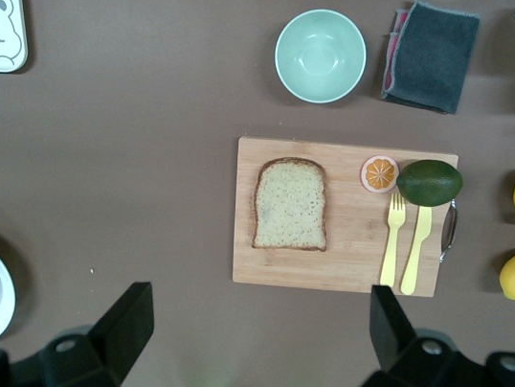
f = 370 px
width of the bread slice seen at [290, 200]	11 cm
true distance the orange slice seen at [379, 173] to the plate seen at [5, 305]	64 cm
